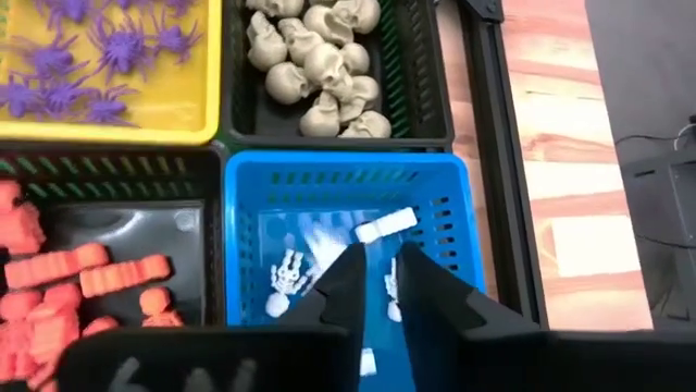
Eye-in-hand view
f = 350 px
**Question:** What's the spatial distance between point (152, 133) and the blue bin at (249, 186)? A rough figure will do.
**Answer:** It's about 4 cm.

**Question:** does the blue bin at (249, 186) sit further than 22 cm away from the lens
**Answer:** no

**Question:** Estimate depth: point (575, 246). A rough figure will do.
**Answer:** I'd estimate 26 cm.

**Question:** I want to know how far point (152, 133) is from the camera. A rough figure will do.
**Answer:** Close to 13 cm.

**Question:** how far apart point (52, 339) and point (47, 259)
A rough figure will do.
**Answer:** roughly 3 cm

